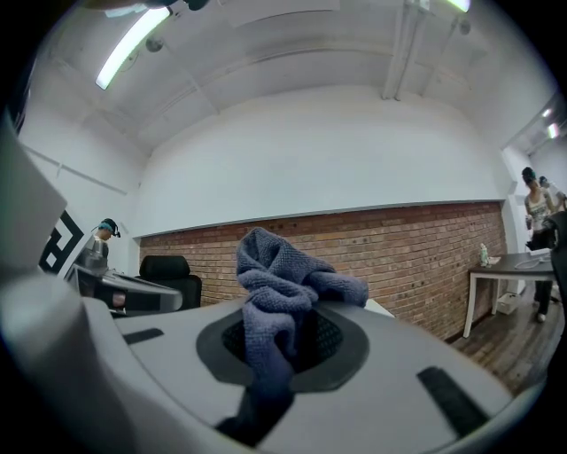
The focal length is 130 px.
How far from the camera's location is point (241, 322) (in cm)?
6.3

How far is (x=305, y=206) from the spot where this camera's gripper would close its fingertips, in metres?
0.882

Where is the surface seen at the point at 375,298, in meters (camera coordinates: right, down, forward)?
(0.678, 0.548, 0.832)

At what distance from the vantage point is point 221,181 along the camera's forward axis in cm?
116.7

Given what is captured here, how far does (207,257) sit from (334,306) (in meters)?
1.413

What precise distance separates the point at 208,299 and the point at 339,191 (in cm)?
151.5

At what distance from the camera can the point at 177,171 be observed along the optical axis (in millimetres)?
1399

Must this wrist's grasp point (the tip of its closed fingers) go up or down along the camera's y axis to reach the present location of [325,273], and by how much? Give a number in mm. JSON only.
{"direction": "up", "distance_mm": 20}

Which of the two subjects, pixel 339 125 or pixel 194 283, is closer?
pixel 194 283

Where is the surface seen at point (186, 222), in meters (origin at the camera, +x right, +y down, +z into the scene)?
(-1.008, -0.040, 1.180)

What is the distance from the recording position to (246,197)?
3.511ft

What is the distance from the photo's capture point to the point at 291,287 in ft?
0.249

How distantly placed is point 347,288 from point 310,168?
1.052 m

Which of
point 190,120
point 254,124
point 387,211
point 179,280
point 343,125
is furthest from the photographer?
point 190,120

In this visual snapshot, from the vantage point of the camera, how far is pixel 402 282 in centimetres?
80.4

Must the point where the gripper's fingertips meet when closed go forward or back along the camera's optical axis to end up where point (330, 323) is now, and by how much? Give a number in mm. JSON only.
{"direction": "back", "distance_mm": 43}

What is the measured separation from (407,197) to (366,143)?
56.8 centimetres

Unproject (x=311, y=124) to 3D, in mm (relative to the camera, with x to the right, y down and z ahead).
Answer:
(247, -977, 1097)

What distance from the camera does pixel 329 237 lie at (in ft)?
3.303

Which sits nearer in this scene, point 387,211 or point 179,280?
point 179,280

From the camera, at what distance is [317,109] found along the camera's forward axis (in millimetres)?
1128

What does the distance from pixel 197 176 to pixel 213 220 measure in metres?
0.635

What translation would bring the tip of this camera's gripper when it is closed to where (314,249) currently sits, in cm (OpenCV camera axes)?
(22.6, 12.9, 90.6)

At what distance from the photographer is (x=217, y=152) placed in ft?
4.196

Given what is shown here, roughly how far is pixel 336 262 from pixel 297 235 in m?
0.369

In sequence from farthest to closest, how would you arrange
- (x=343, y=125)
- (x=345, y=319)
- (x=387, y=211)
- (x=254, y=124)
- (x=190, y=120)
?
1. (x=190, y=120)
2. (x=254, y=124)
3. (x=343, y=125)
4. (x=387, y=211)
5. (x=345, y=319)

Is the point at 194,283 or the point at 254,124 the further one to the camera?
the point at 254,124
